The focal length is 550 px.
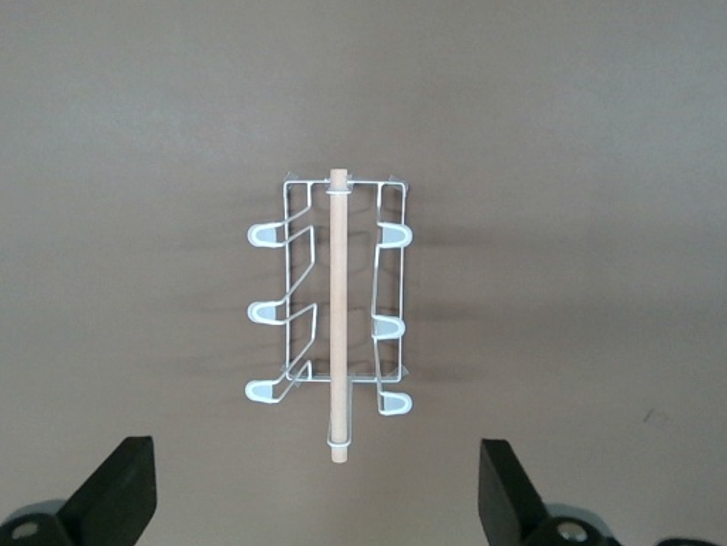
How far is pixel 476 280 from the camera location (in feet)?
2.052

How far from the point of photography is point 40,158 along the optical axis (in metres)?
0.600

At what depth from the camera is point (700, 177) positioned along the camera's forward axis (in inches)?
23.78

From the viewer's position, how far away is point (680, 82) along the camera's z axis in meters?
0.586

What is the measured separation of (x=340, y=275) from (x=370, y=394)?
0.825ft

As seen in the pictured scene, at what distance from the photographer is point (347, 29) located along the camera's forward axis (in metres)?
0.575

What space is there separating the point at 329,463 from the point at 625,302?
0.394 metres

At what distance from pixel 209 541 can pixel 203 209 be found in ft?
1.365

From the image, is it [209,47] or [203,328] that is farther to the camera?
[203,328]

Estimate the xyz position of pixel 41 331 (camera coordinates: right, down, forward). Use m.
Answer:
(-0.380, 0.069, 0.637)

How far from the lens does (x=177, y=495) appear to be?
2.220 feet

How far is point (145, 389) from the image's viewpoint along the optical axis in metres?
0.651

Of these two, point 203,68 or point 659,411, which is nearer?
point 203,68

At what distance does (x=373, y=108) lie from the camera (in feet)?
1.938

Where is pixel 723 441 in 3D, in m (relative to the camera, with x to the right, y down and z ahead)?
(0.428, 0.201, 0.661)

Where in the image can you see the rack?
(330,299)

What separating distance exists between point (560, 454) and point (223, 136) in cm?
54.0
